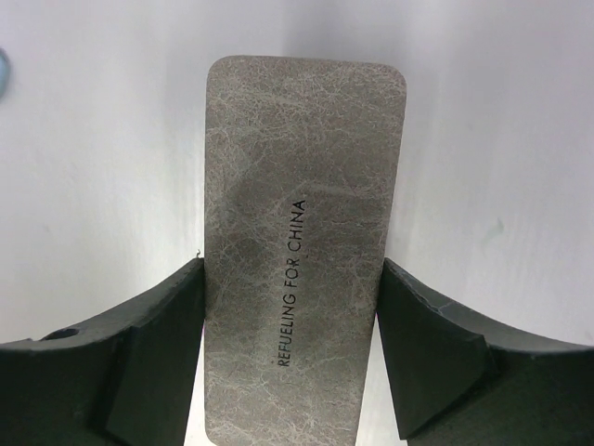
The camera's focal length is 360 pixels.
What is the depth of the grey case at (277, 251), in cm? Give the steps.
True size ≈ 6.3 cm
Edges: (205, 250), (383, 253)
Apparent size = sqrt((383 - 205)^2 + (253 - 250)^2) = 178 px
Depth = focal length * true size / apparent size = 360 * 6.3 / 178 = 12.7 cm
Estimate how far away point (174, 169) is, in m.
0.201
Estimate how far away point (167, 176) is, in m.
0.202
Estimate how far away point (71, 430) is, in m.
0.060
